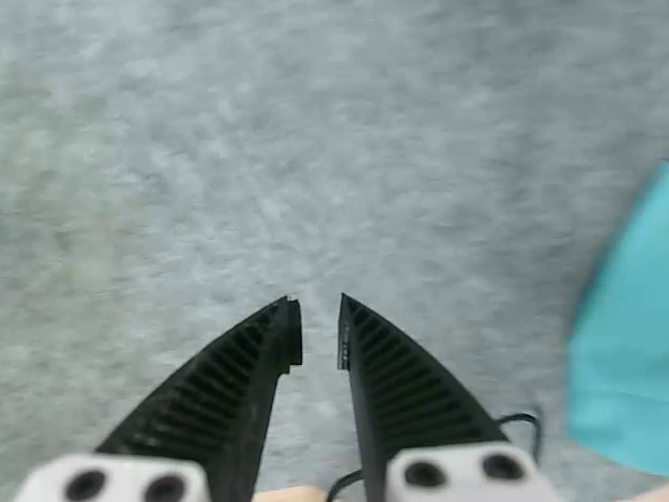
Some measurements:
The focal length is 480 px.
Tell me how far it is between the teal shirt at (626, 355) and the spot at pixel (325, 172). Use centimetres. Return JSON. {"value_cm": 17.1}
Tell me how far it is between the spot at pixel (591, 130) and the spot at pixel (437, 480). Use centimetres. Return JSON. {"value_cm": 19.4}
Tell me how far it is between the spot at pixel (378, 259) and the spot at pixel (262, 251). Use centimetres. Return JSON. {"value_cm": 5.8}
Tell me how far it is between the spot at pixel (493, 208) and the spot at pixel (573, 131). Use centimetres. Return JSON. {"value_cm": 4.7}
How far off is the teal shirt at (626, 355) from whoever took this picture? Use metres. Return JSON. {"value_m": 0.240}
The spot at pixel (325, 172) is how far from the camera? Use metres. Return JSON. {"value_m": 0.229}
